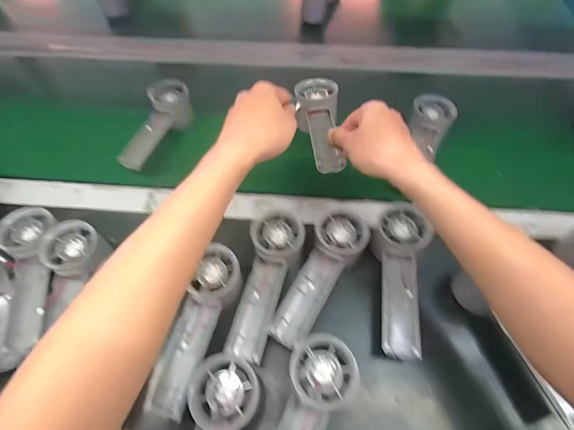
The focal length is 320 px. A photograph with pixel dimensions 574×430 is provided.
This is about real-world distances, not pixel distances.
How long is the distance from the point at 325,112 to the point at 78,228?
33.2cm

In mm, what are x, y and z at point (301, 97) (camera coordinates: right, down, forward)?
(20, -158, 427)

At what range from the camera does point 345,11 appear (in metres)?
1.232

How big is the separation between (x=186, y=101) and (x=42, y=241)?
0.284m

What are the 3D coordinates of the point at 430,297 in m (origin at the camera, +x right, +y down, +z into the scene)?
(0.186, 0.107, 0.410)

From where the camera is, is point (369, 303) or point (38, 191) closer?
point (369, 303)

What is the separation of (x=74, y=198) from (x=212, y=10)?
77.5 centimetres

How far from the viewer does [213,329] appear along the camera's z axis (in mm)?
320

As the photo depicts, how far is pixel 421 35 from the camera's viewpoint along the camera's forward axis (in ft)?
3.394

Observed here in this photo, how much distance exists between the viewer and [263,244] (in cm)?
35.0

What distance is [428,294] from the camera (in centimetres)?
41.2

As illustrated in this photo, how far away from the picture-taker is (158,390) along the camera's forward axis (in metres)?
0.293

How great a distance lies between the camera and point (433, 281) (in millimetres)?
416

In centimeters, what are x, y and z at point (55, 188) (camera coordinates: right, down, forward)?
(-32.6, -3.7, 44.7)

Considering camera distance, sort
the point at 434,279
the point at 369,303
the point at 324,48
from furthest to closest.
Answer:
the point at 324,48, the point at 434,279, the point at 369,303

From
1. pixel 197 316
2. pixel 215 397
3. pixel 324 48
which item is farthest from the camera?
pixel 324 48

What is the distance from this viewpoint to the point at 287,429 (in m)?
0.276

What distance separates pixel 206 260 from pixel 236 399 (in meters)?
0.136

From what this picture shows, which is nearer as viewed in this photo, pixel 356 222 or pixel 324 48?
pixel 356 222

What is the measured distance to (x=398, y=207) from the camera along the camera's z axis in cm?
36.5

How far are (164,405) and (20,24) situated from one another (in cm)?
119.9

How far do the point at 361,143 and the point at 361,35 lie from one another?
3.767 feet
